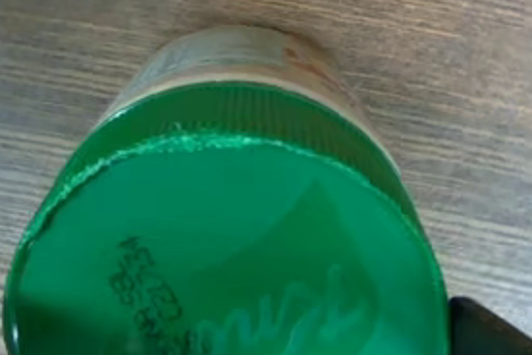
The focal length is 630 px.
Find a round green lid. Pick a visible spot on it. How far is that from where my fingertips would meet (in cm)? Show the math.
Where the fingertips would meet: at (208, 326), depth ≈ 9.5 cm
Round green lid: at (236, 273), depth ≈ 8.2 cm
Ahead = object depth - fingertip depth = 8.2 - 9.5 = -1.3 cm
Right of the fingertips ≈ 0.4 cm
Down from the fingertips ≈ -1.2 cm
Total distance = √(ahead² + right² + down²) = √((-1.3)² + 0.4² + (-1.2)²) = 1.8 cm
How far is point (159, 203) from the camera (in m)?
0.080
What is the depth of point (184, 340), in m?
0.084
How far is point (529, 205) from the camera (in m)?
0.170
